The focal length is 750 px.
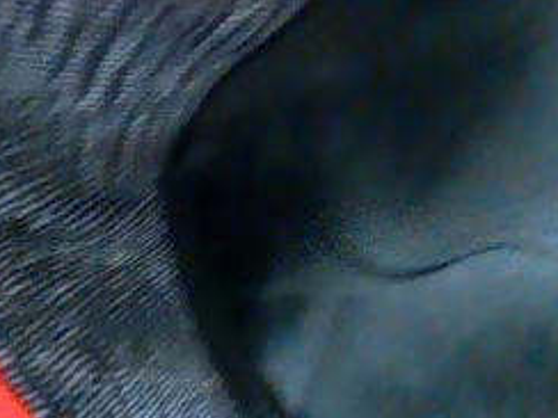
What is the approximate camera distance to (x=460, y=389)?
0.167m

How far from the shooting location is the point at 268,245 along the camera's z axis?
12.6 cm

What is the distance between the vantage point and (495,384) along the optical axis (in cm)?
17.1

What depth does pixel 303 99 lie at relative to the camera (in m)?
0.122

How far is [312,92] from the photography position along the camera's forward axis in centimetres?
12.2

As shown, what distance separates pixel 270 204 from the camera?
0.125 m

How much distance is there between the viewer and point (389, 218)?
0.439 ft

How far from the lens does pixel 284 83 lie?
0.390 feet

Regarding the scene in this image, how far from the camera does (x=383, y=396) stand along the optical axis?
0.157 metres
